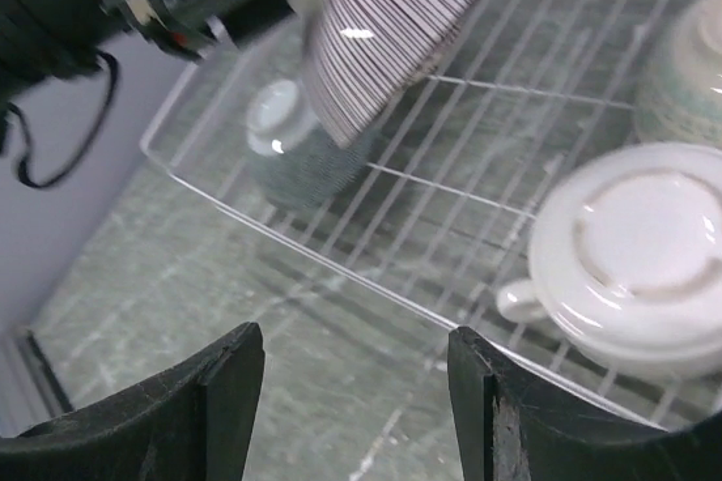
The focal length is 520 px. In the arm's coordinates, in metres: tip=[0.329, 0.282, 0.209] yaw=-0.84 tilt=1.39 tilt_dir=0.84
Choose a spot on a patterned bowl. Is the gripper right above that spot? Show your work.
Patterned bowl: pixel (712, 80)
Going straight down, the gripper lands at: (537, 435)
Error right in the image ~ 0.123 m
Error up in the image ~ 0.133 m
Image right, in the arm's axes = (cos(yaw), sin(yaw)) = (cos(-0.84), sin(-0.84)) = (0.667, -0.745)
Image up, in the arm's axes = (-sin(yaw), cos(yaw)) = (0.745, 0.667)
Move = error right * image right + error up * image up = 0.123 * (0.667, -0.745) + 0.133 * (0.745, 0.667) = (0.181, -0.003) m
New position = tip + move = (0.329, 0.282) + (0.181, -0.003) = (0.510, 0.279) m
Length of the move = sqrt(0.181**2 + (-0.003)**2) = 0.181 m
Lined up (within 0.02 m)? 0.181 >= 0.02, so no
